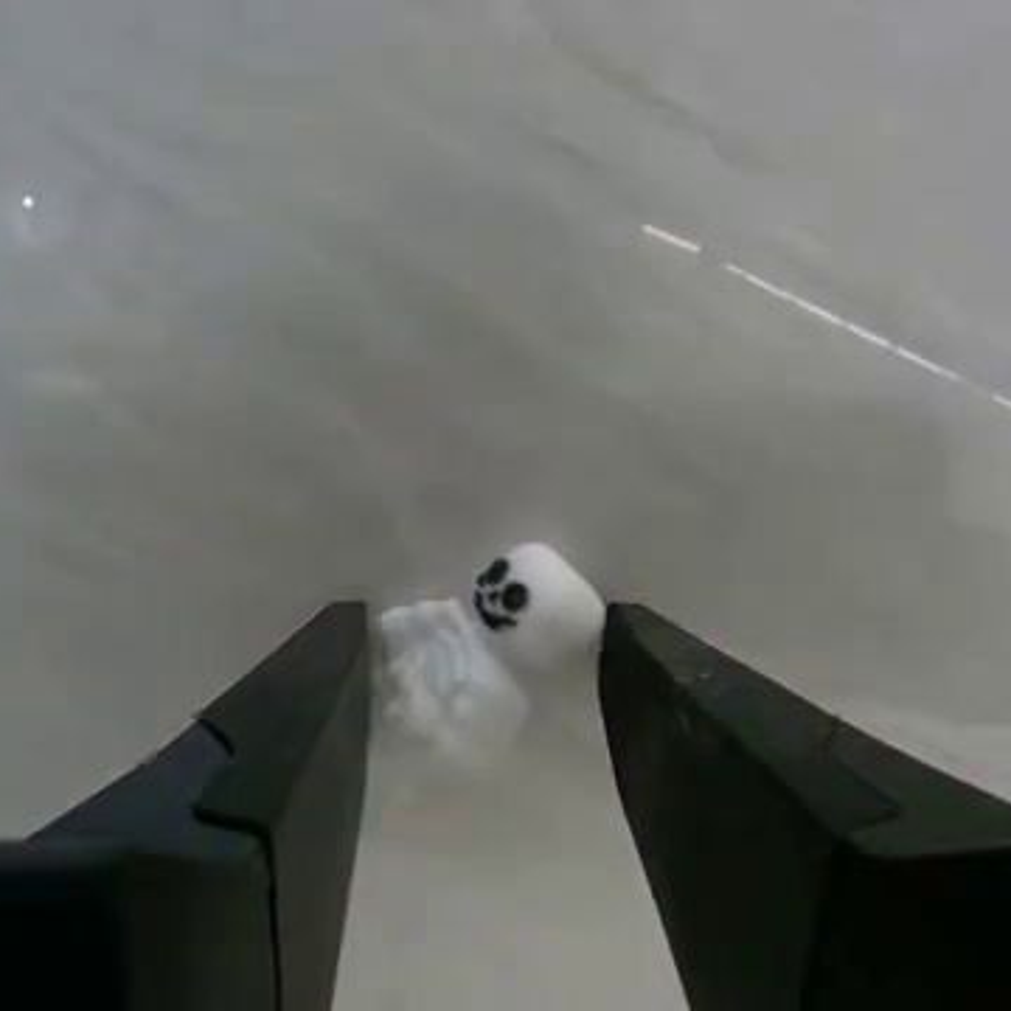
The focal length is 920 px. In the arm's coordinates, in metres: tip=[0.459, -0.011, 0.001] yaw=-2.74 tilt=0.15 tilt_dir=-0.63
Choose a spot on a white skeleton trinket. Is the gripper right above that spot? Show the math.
White skeleton trinket: at (487, 644)
Spot straight below the gripper: (510, 660)
Gap right in the picture ≈ -0.002 m
Gap up in the picture ≈ 0.002 m
Picture right, in the arm's axes = (cos(yaw), sin(yaw)) = (cos(-2.74), sin(-2.74)) = (-0.920, -0.391)
Picture up, in the arm's axes = (-sin(yaw), cos(yaw)) = (0.391, -0.920)
Move = gap right * picture right + gap up * picture up = -0.002 * (-0.920, -0.391) + 0.002 * (0.391, -0.920) = (0.003, -0.001) m
Goal = tip + move = (0.459, -0.011) + (0.003, -0.001) = (0.462, -0.012) m
Length of the move = sqrt(0.003^2 + (-0.001)^2) = 0.003 m
Lined up (within 0.02 m)? 0.003 < 0.02, so yes
